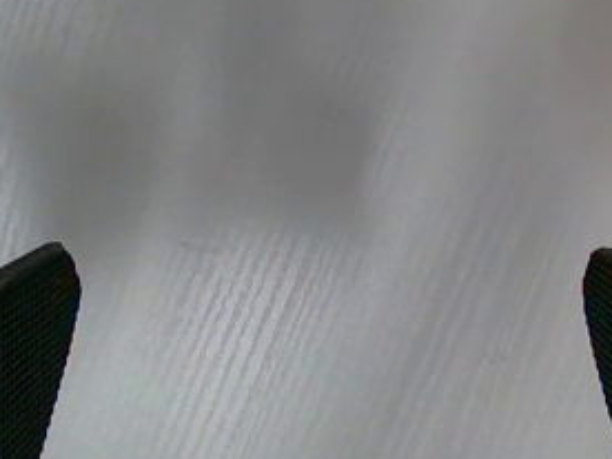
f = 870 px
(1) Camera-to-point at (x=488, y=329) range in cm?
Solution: 24.7 centimetres
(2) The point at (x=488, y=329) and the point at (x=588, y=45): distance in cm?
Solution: 8.4 centimetres
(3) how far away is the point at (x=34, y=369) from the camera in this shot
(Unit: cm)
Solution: 13.4 centimetres
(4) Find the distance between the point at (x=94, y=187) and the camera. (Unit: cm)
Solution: 21.6 centimetres
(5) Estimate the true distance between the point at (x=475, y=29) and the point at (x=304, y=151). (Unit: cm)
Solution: 5.5 centimetres
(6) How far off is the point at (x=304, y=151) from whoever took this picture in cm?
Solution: 22.4 centimetres
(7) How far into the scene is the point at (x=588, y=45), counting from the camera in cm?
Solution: 23.1 centimetres
